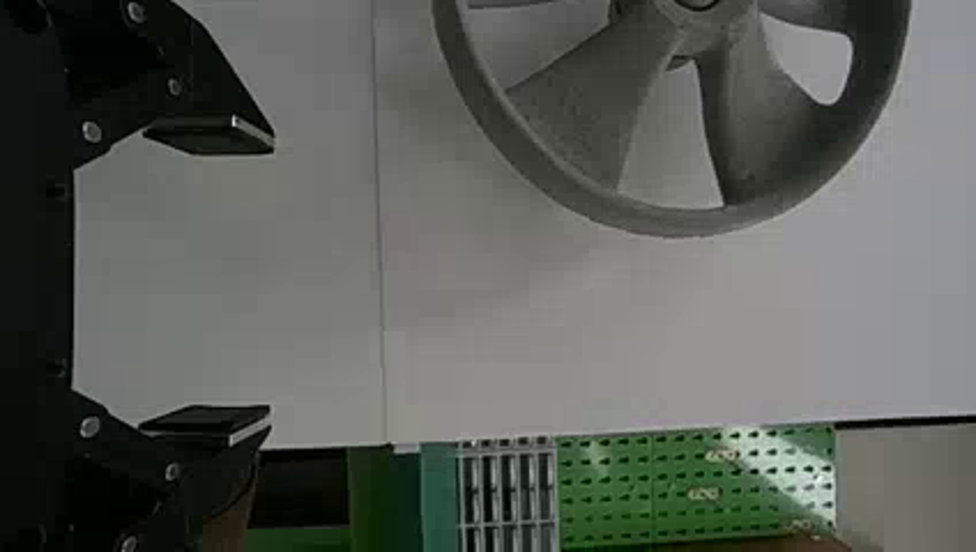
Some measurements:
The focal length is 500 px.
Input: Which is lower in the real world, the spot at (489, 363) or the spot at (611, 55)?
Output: the spot at (489, 363)
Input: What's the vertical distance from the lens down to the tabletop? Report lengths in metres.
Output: 0.379 m
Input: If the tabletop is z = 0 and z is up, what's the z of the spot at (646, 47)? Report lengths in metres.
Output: 0.109 m
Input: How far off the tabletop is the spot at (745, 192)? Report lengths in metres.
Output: 0.080 m
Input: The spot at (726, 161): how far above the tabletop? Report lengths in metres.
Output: 0.076 m
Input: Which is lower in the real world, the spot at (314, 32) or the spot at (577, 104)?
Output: the spot at (314, 32)
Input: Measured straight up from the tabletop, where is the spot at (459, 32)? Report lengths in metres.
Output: 0.131 m
